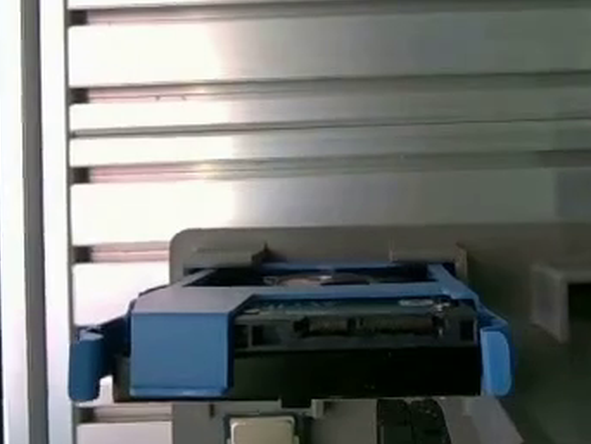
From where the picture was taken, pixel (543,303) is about 0.312 m away.
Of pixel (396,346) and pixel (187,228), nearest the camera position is pixel (396,346).
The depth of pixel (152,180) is 0.350 m.
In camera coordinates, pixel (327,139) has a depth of 0.339 m.
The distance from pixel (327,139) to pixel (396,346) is 0.170 m.
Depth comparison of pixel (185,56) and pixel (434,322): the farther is pixel (185,56).
